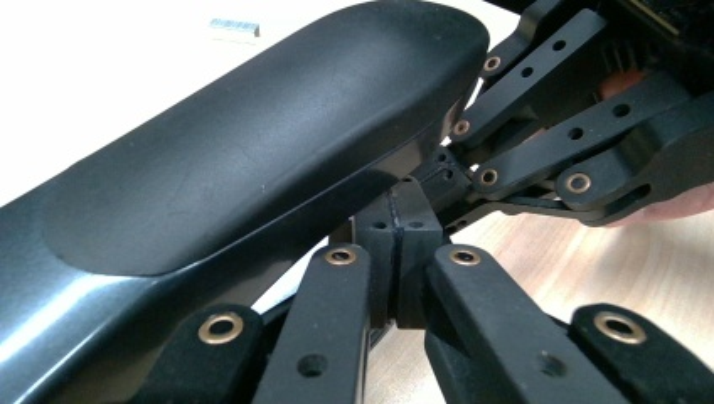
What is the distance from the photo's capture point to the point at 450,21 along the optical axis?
0.279 ft

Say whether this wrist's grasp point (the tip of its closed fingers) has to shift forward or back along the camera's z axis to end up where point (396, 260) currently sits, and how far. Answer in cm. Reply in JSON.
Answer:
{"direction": "back", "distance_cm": 2.8}

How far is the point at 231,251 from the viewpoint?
0.218 feet

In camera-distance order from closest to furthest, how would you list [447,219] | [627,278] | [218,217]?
[218,217], [447,219], [627,278]

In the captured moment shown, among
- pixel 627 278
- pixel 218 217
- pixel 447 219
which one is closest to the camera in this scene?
pixel 218 217

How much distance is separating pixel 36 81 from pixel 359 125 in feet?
0.814

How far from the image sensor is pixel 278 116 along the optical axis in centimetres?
7.4

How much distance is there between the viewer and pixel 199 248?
0.064 meters

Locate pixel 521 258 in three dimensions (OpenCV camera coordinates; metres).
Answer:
(0.073, 0.025, 0.163)

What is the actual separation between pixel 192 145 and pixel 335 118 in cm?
2.9

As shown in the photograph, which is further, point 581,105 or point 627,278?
point 627,278

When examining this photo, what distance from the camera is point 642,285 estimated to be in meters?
0.159

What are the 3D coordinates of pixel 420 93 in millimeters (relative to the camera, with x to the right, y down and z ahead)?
(13, -22, 75)

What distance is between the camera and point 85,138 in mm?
190

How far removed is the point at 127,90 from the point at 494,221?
0.730 ft

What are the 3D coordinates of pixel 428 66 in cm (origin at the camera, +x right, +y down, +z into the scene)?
(1.5, -2.9, 7.8)

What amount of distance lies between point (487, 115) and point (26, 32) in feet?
1.036

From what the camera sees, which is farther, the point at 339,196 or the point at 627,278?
the point at 627,278

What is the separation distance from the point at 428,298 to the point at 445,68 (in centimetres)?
5.0

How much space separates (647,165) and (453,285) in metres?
0.049

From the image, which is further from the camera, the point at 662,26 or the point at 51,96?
the point at 51,96

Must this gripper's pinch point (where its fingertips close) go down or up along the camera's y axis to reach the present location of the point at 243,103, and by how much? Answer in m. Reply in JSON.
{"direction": "up", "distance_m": 0.023}

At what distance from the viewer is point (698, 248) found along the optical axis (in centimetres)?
17.4

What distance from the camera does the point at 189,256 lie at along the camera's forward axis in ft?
0.207

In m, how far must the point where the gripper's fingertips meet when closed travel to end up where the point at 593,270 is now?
0.111

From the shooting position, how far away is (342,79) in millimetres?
77

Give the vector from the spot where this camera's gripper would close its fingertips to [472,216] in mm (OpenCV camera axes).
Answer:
(26, 2, 2)
